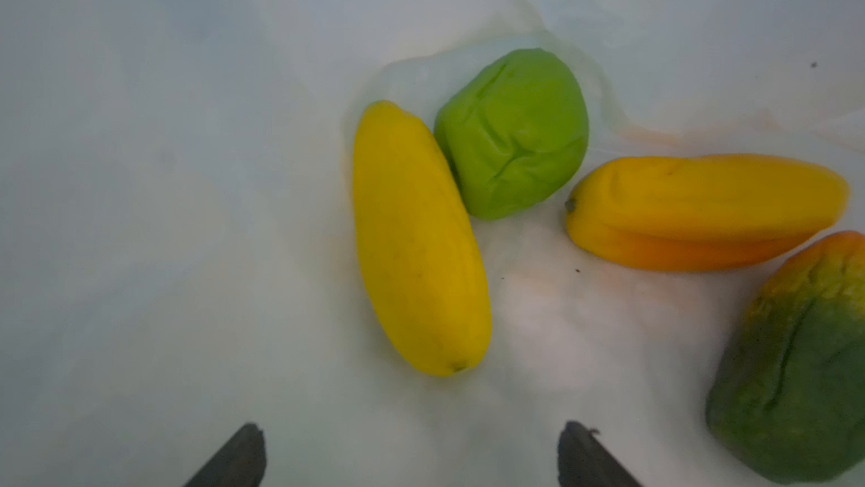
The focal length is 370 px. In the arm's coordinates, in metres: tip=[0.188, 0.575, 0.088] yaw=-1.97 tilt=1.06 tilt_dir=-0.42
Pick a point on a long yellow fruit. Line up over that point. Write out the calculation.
Long yellow fruit: at (724, 211)
Spot straight below the gripper: (399, 462)
Error right in the picture ≈ 0.138 m
Error up in the picture ≈ 0.084 m
Picture right, in the arm's axes = (cos(yaw), sin(yaw)) = (cos(-1.97), sin(-1.97)) = (-0.389, -0.921)
Picture up, in the arm's axes = (-sin(yaw), cos(yaw)) = (0.921, -0.389)
Move = error right * picture right + error up * picture up = 0.138 * (-0.389, -0.921) + 0.084 * (0.921, -0.389) = (0.024, -0.160) m
Goal = tip + move = (0.188, 0.575) + (0.024, -0.160) = (0.212, 0.415) m
Distance to move = sqrt(0.024^2 + (-0.160)^2) = 0.162 m
Lined up before the move (within 0.02 m)? 0.162 >= 0.02, so no
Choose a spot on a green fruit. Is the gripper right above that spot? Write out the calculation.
Green fruit: at (511, 124)
Spot straight below the gripper: (399, 462)
Error right in the picture ≈ 0.046 m
Error up in the picture ≈ 0.114 m
Picture right, in the arm's axes = (cos(yaw), sin(yaw)) = (cos(-1.97), sin(-1.97)) = (-0.389, -0.921)
Picture up, in the arm's axes = (-sin(yaw), cos(yaw)) = (0.921, -0.389)
Move = error right * picture right + error up * picture up = 0.046 * (-0.389, -0.921) + 0.114 * (0.921, -0.389) = (0.087, -0.087) m
Goal = tip + move = (0.188, 0.575) + (0.087, -0.087) = (0.275, 0.488) m
Distance to move = sqrt(0.087^2 + (-0.087)^2) = 0.123 m
Lined up (within 0.02 m)? 0.123 >= 0.02, so no
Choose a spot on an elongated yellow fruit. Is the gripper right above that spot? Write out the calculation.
Elongated yellow fruit: at (419, 253)
Spot straight below the gripper: (399, 462)
Error right in the picture ≈ 0.006 m
Error up in the picture ≈ 0.063 m
Picture right, in the arm's axes = (cos(yaw), sin(yaw)) = (cos(-1.97), sin(-1.97)) = (-0.389, -0.921)
Picture up, in the arm's axes = (-sin(yaw), cos(yaw)) = (0.921, -0.389)
Move = error right * picture right + error up * picture up = 0.006 * (-0.389, -0.921) + 0.063 * (0.921, -0.389) = (0.056, -0.030) m
Goal = tip + move = (0.188, 0.575) + (0.056, -0.030) = (0.244, 0.545) m
Distance to move = sqrt(0.056^2 + (-0.030)^2) = 0.064 m
Lined up (within 0.02 m)? 0.064 >= 0.02, so no
